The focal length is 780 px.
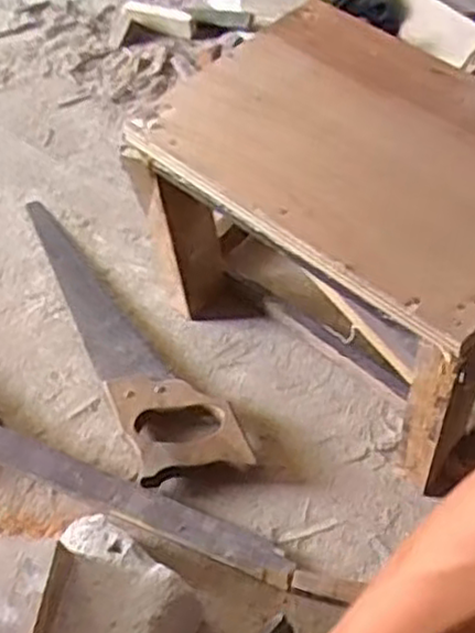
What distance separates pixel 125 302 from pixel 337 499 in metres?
0.30

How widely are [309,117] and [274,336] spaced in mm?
222

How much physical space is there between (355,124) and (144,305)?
29.4 centimetres

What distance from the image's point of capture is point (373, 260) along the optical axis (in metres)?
0.52

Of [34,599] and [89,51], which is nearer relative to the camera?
[34,599]

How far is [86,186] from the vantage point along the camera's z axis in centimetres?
91.2

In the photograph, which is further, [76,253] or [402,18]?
[402,18]

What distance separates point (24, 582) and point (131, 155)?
0.33m

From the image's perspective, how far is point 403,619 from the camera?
0.33m

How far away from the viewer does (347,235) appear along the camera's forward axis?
52.9cm

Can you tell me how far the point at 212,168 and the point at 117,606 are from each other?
0.32 meters

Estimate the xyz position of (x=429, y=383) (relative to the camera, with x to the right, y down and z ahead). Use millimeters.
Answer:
(129, 45, 520)

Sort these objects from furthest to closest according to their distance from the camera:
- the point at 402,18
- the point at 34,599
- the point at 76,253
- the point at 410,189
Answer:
1. the point at 402,18
2. the point at 76,253
3. the point at 410,189
4. the point at 34,599

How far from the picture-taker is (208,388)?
71.3cm

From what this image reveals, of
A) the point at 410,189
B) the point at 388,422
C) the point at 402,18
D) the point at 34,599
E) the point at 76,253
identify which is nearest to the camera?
the point at 34,599

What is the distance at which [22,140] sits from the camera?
3.204 ft

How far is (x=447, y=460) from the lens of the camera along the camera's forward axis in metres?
0.63

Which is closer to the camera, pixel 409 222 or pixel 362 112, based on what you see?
pixel 409 222

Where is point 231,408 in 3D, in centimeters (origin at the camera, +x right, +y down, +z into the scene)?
(-0.5, 8.1, 67.7)

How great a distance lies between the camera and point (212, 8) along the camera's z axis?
3.597 ft

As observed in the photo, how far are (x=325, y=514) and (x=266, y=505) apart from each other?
5.0 centimetres

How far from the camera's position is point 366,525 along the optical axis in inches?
24.44

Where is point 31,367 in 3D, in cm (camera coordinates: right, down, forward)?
(-19.6, 4.9, 75.3)
